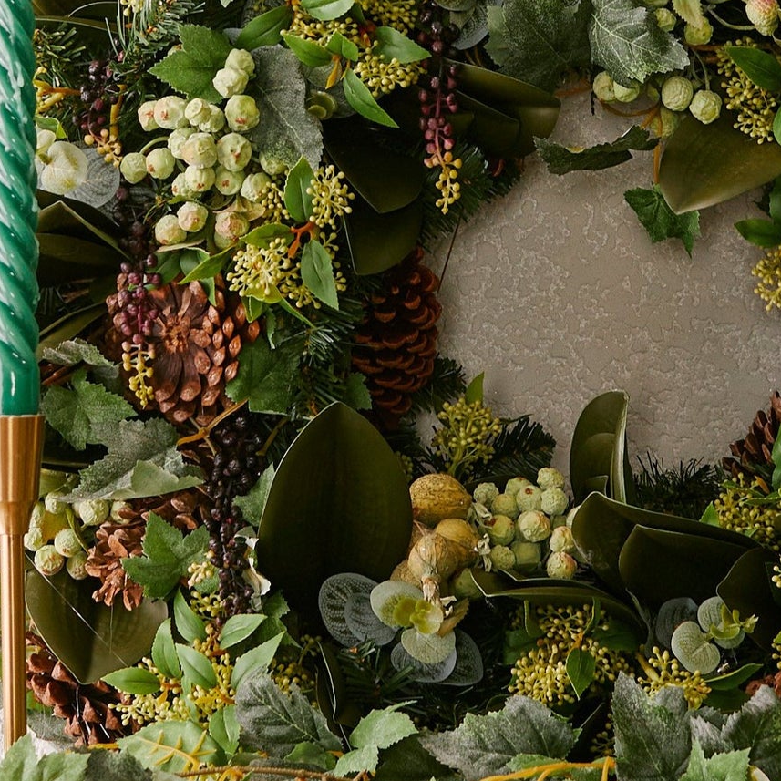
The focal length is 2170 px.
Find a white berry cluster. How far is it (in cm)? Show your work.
Location: (203, 159)
Edge pixels: (198, 242), (233, 48)
Size in the image = sqrt((233 - 198)**2 + (242 - 48)**2) = 197 px
Actual size ~ 9.2 cm
Distance = focal length * actual size / size in the image = 2170 * 9.2 / 197 = 101.3 cm
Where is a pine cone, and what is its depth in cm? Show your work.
Location: (400, 337)
Edge pixels: (385, 421), (415, 250)
Size in the image = sqrt((415 - 385)**2 + (421 - 250)**2) = 174 px
Actual size ~ 8.5 cm
Distance = focal length * actual size / size in the image = 2170 * 8.5 / 174 = 106.0 cm
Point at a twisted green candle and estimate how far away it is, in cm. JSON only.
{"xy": [12, 188], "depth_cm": 88.9}
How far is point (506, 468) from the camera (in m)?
1.070
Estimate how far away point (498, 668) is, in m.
1.050
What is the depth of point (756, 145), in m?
1.046
